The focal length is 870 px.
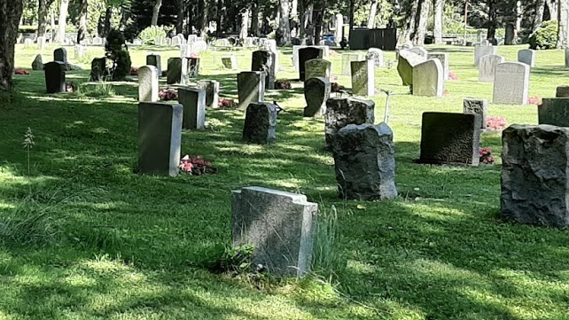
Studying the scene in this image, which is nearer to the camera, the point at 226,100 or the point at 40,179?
the point at 40,179

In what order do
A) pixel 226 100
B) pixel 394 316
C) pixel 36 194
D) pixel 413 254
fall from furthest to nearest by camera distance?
1. pixel 226 100
2. pixel 36 194
3. pixel 413 254
4. pixel 394 316

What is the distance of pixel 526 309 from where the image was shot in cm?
696

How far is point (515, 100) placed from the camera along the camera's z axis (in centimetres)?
2125

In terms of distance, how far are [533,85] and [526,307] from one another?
2107 cm

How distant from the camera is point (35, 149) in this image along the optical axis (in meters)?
13.1

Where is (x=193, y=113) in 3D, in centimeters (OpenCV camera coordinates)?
(-167, -86, 1590)

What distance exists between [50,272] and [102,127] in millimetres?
8433

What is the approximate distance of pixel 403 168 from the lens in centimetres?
1292

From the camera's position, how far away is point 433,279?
7.54 metres

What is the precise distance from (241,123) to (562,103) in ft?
22.5

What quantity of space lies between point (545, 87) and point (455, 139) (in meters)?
14.3

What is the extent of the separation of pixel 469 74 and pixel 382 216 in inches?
890

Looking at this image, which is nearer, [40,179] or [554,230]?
[554,230]

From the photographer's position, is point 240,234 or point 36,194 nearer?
point 240,234

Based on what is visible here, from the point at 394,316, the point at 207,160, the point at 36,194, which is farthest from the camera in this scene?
the point at 207,160

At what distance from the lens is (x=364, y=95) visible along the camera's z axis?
2200 centimetres

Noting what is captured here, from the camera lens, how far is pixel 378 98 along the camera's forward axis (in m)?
22.0

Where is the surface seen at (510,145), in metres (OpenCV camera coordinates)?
(2.19, -0.14, 9.31)

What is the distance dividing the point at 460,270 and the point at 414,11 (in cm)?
3422

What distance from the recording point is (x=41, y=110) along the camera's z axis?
1614 centimetres

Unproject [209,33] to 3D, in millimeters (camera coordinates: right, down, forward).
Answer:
(-6709, -11238, 77611)

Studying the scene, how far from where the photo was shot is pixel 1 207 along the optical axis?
914cm
